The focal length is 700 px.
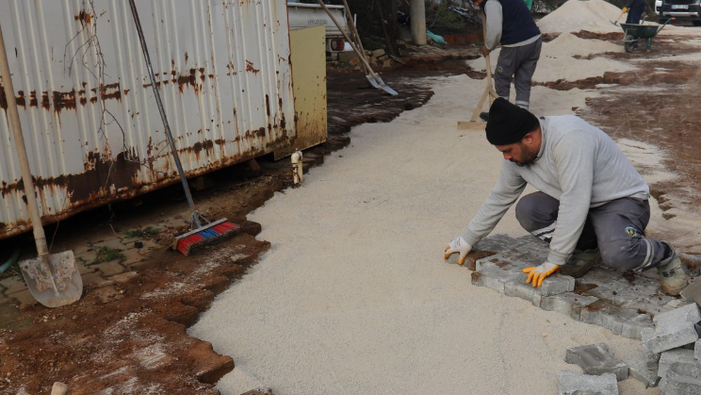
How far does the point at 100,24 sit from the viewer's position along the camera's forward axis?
215 inches

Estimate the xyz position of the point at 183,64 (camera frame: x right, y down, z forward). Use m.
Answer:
(-1.44, -1.15, 6.20)

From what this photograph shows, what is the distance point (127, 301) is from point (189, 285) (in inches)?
16.4

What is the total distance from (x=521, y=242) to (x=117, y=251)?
3043mm

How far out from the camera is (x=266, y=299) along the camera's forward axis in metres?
4.57

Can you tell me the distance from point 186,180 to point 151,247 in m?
0.95

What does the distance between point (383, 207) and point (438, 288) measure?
70.4 inches

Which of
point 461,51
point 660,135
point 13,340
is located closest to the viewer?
point 13,340

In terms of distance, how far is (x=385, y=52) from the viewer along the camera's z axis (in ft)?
52.8

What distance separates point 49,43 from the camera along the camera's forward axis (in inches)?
201

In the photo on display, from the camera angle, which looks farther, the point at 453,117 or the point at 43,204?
the point at 453,117

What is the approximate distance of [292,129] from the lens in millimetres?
7583

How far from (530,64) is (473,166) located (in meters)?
2.14

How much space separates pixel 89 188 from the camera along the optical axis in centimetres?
552

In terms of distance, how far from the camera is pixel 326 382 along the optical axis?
3.58 meters

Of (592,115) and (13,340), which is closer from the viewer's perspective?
(13,340)

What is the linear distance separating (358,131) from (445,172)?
224 centimetres

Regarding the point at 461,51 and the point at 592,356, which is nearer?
the point at 592,356

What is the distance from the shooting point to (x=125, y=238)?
5.65 metres

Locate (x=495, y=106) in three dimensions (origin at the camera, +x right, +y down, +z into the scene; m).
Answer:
(0.85, -0.53, 4.05)

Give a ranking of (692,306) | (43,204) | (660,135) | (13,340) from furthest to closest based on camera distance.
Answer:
(660,135) → (43,204) → (13,340) → (692,306)

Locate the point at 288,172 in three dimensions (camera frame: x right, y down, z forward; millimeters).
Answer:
(-633, -261, 7328)

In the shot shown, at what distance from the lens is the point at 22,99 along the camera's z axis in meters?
4.95
